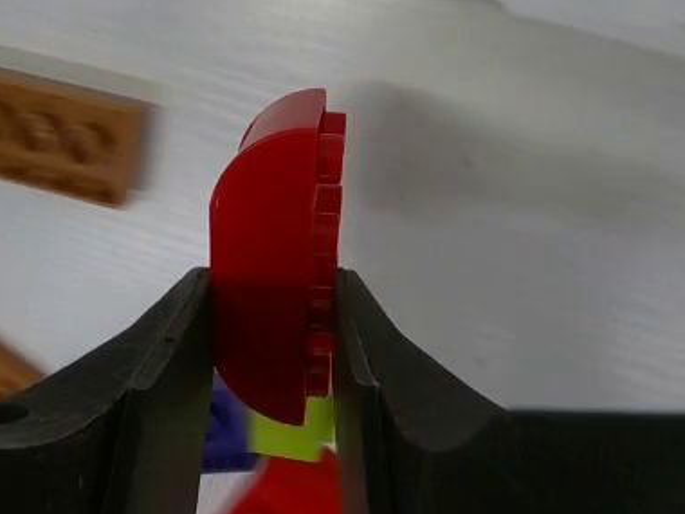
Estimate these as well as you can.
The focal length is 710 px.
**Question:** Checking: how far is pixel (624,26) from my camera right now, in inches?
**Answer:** about 7.1 in

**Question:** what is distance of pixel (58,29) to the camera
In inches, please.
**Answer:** about 8.0 in

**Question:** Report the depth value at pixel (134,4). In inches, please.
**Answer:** about 7.8 in

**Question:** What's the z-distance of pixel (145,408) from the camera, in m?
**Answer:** about 0.080 m

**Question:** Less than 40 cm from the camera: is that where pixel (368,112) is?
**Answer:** yes

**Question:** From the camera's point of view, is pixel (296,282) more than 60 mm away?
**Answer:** yes

